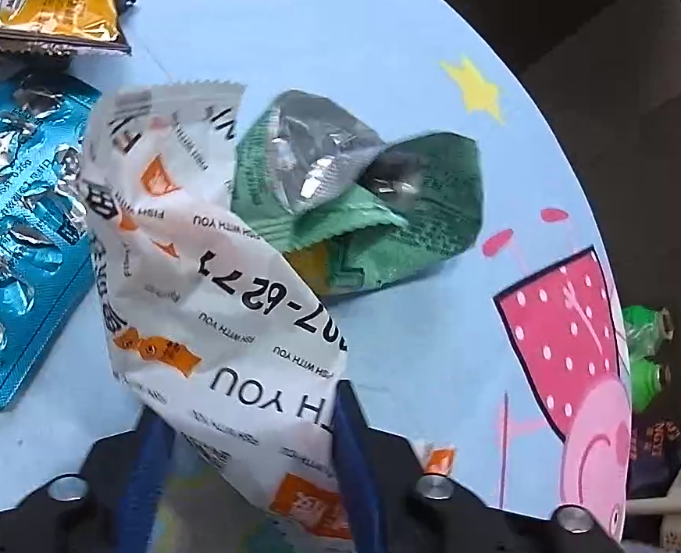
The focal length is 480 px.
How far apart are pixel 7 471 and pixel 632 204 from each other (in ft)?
4.679

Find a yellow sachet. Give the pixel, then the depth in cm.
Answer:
[62,8], 11.6 cm

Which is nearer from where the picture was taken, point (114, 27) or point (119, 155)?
point (119, 155)

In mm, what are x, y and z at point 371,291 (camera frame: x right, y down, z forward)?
(12, 6, 182)

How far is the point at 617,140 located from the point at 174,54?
1.351m

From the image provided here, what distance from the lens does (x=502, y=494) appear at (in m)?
0.191

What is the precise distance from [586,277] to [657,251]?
111.4 centimetres

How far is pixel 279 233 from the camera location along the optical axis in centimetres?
11.9

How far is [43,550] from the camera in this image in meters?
0.054

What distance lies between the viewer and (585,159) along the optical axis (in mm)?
1269

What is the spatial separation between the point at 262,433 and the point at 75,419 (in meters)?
0.057

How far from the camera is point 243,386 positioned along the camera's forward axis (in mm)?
102

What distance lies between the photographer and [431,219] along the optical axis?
0.165 meters

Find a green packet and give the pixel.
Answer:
(366,197)

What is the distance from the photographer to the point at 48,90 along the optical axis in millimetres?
125

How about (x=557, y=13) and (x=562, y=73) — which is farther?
(x=562, y=73)

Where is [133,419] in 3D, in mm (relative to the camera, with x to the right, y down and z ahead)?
(-58, 41, 124)

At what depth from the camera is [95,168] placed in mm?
82

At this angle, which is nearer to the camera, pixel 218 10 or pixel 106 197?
pixel 106 197
